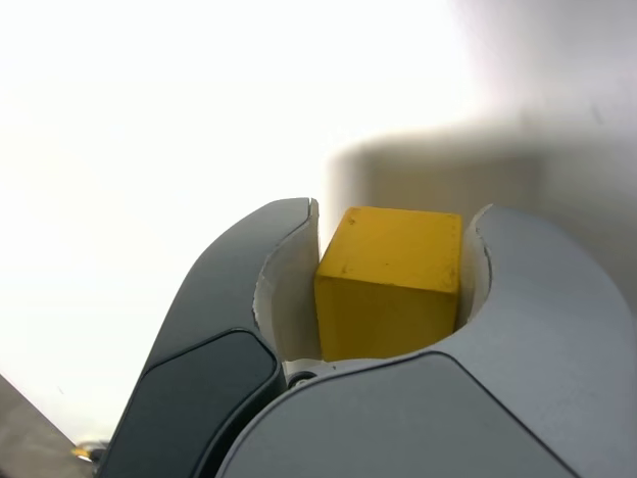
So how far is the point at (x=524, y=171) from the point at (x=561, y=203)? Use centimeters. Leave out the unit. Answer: 2.0
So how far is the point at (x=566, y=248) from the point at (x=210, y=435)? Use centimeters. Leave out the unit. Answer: 7.4
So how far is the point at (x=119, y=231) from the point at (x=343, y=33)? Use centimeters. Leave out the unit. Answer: 18.0
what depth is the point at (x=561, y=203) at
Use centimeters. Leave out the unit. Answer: 15.1
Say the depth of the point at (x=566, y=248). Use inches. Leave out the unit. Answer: 3.1
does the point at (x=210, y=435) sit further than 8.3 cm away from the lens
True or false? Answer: False.
